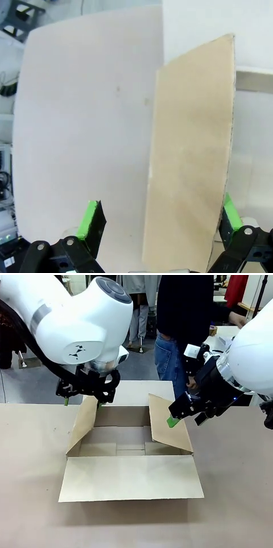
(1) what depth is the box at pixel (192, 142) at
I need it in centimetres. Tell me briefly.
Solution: About 15.6cm from the camera.
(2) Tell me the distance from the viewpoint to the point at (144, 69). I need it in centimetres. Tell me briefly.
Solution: The camera is 34.8cm from the point at (144, 69).
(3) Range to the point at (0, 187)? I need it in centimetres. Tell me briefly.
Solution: Estimated at 159.7cm.
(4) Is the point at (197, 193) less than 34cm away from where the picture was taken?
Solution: Yes.
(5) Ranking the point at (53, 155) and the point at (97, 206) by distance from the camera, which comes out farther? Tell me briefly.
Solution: The farther one is the point at (53, 155).
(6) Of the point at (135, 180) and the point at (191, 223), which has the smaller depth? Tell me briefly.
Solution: I'd say the point at (191, 223).
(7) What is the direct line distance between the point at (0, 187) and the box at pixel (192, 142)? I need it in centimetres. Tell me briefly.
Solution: It comes to 200.2cm.
